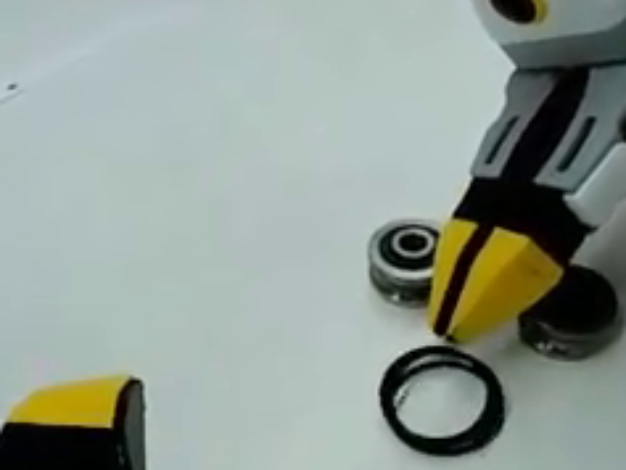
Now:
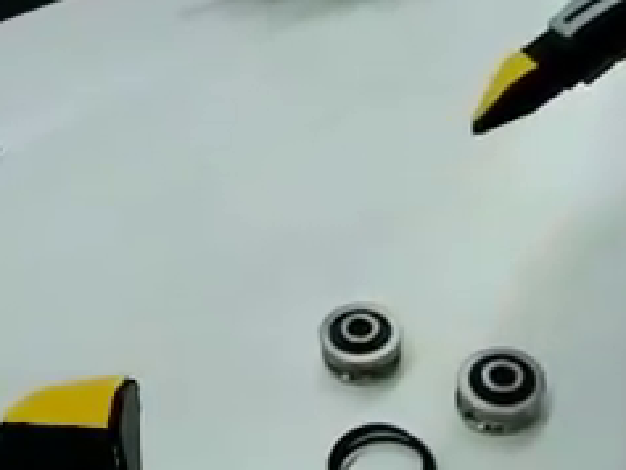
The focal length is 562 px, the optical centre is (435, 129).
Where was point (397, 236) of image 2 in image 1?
[444, 158]
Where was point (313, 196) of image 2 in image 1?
[352, 121]
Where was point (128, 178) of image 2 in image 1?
[153, 106]
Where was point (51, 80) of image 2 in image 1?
[71, 22]
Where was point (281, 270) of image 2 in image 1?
[321, 191]
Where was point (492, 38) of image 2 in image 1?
out of view
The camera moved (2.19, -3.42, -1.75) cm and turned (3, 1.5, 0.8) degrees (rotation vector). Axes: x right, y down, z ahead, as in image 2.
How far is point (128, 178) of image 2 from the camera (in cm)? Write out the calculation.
In image 1: (153, 106)
Lens distortion: too large to triangulate
Depth ≈ 41.1 cm
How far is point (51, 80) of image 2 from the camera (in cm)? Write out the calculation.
In image 1: (71, 22)
Lens distortion: too large to triangulate
Depth ≈ 59.6 cm
